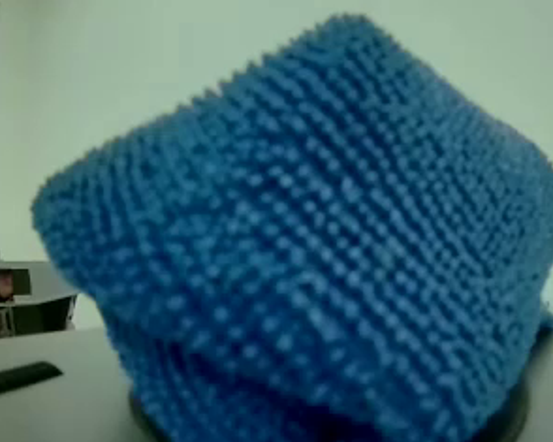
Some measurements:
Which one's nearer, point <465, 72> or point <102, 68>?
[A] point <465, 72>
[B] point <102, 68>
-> A
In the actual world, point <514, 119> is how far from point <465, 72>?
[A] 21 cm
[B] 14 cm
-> B
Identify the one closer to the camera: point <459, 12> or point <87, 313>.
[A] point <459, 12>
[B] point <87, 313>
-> A
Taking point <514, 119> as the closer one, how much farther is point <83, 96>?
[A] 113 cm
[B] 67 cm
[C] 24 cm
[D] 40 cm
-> B
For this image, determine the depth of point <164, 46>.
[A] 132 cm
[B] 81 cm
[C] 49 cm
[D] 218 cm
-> B
